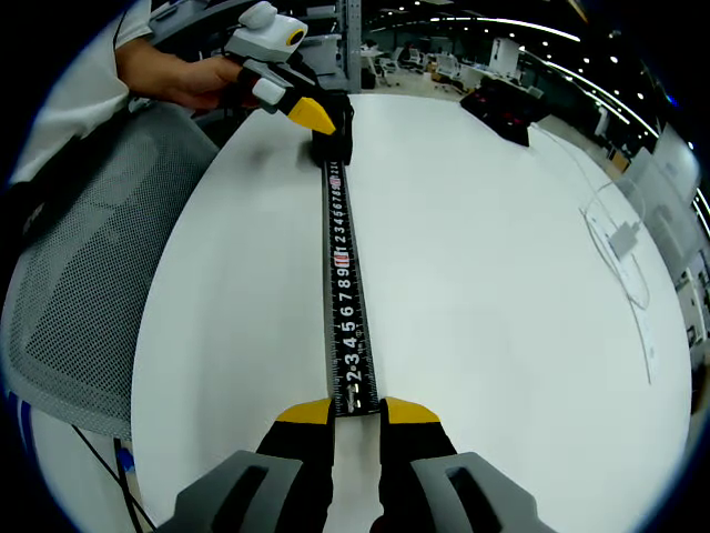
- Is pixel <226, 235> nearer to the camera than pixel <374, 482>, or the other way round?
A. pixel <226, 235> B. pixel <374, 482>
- B
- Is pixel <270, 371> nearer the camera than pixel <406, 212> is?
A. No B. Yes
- B
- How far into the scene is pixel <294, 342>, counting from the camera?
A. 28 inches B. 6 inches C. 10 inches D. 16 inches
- B
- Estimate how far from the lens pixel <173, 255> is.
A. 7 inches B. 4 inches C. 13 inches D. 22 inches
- A
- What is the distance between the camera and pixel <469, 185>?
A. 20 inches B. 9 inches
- B
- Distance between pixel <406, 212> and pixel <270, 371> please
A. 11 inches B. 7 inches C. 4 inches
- B
